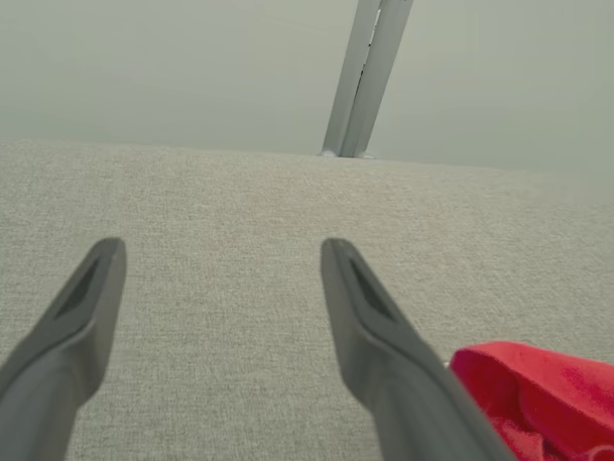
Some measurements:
Operator: How far off is pixel <221, 190> from pixel <95, 16>? (Unit: centimeters)
Robot: around 40.0 centimeters
Operator: Does pixel <221, 190> or pixel <239, 67> sit farther from the camera?
Robot: pixel <239, 67>
Operator: Does pixel <228, 134> lie farther from the camera than pixel <53, 346>? Answer yes or no.
Robot: yes
